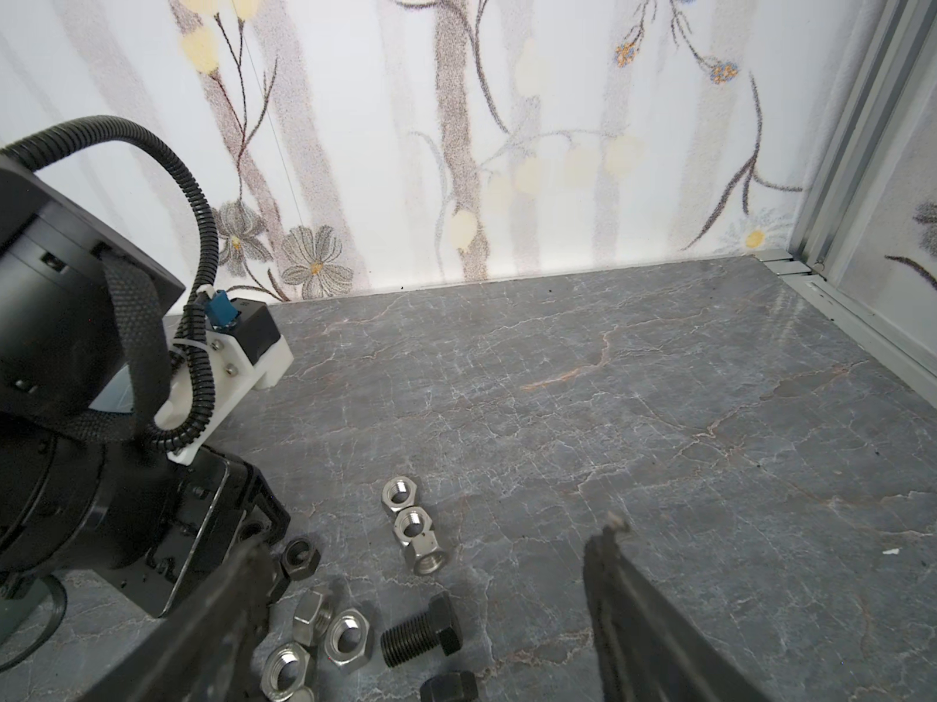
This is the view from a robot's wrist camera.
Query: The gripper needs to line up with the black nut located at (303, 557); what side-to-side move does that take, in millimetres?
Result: 77 millimetres to the left
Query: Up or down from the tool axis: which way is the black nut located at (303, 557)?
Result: down
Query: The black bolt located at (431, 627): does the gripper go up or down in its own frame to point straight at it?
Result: down
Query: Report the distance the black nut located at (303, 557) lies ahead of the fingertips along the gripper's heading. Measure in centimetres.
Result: 11.2 centimetres
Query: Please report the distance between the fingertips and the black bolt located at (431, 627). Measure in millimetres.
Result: 143 millimetres
